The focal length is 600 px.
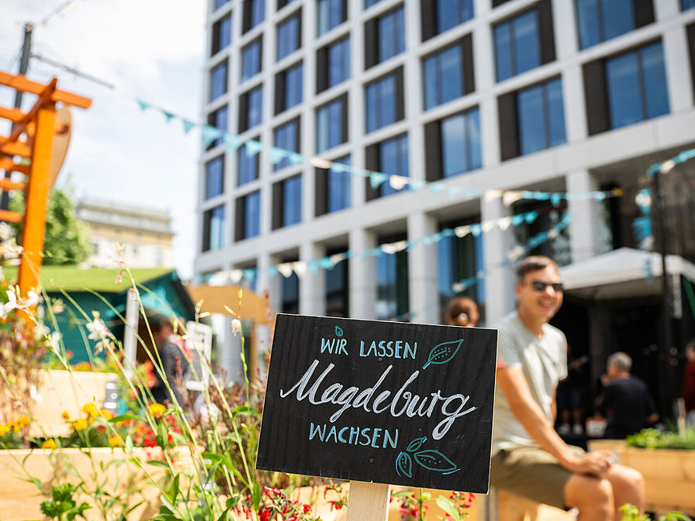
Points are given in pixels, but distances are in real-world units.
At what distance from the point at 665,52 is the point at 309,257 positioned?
1189 cm

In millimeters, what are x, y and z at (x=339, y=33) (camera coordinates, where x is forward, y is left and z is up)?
(20352, 262, 7714)

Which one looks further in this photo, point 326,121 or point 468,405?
point 326,121

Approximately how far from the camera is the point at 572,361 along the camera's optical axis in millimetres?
12799

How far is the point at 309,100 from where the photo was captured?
2103 cm

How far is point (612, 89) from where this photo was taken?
13604mm

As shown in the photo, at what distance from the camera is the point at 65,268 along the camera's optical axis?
756 centimetres

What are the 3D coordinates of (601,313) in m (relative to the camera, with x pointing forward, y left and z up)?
(12.69, -5.52, -1.15)

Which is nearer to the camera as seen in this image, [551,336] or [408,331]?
[408,331]

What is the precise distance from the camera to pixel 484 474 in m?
1.16

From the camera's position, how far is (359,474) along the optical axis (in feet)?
3.94

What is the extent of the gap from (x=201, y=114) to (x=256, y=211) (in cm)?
627

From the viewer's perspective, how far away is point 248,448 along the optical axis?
1.73m

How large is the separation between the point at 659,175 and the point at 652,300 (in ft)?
22.5

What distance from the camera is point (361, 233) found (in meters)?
18.3

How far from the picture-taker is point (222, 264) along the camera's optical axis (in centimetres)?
2400

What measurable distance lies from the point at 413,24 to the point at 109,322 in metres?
13.8

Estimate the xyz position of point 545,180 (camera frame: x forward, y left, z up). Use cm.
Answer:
(1427, -482, 195)

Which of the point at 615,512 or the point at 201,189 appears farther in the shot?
the point at 201,189

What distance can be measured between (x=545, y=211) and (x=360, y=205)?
231 inches

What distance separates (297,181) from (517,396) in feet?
63.2

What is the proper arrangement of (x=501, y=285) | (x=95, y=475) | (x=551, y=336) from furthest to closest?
1. (x=501, y=285)
2. (x=551, y=336)
3. (x=95, y=475)

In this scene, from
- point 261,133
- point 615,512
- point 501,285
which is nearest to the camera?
point 615,512
